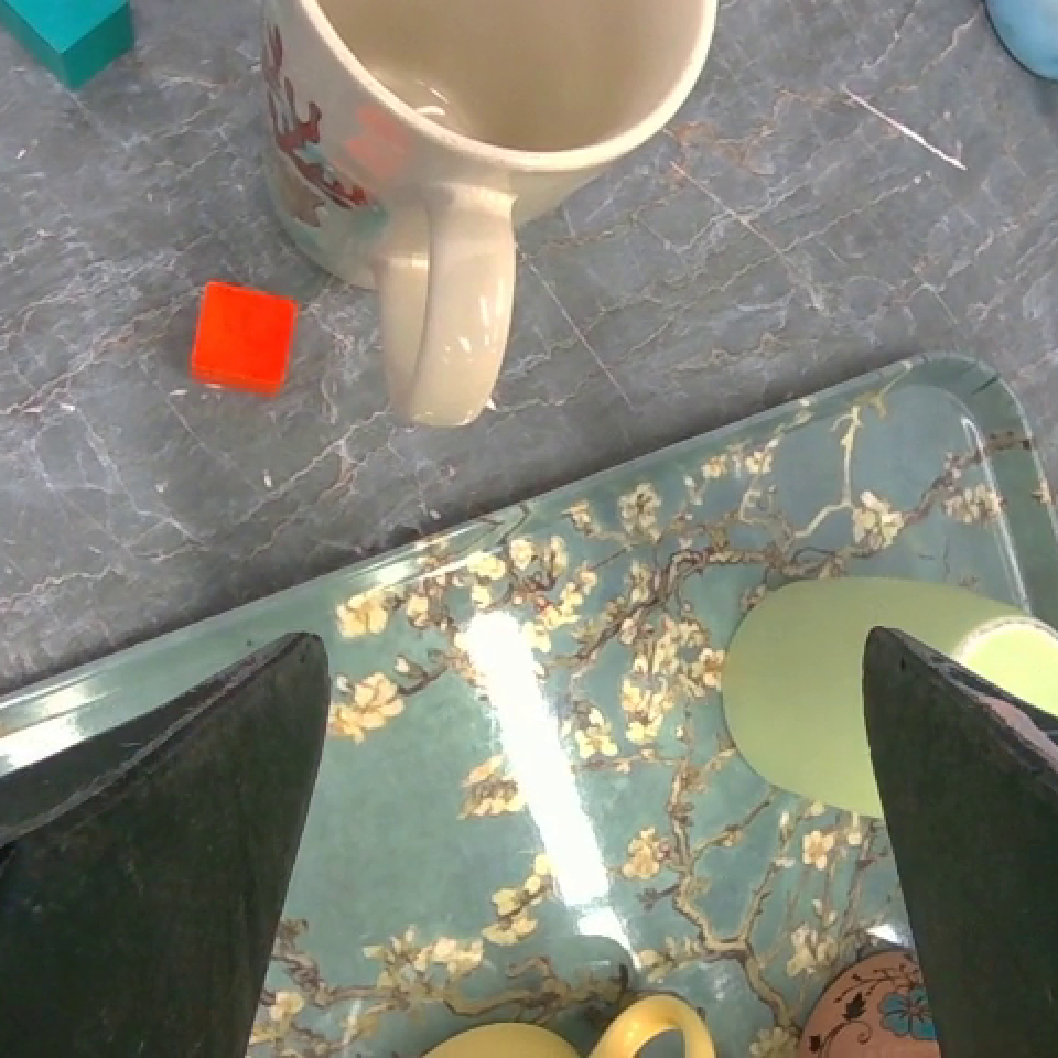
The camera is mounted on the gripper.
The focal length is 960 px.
Which way does the orange block at (247, 318) travel if it's shoved inward, toward the photo's middle, left or right?
[A] left [B] right
Answer: [B]
If I tell you to grab whichever is farther right in the image, which do you take, the yellow mug or the orange block at (247, 318)?
[A] the orange block [B] the yellow mug
Answer: [B]
If a printer prints this photo starting from its top edge, which of the orange block at (247, 318) or the yellow mug gets printed first?
[A] the yellow mug [B] the orange block
Answer: [B]
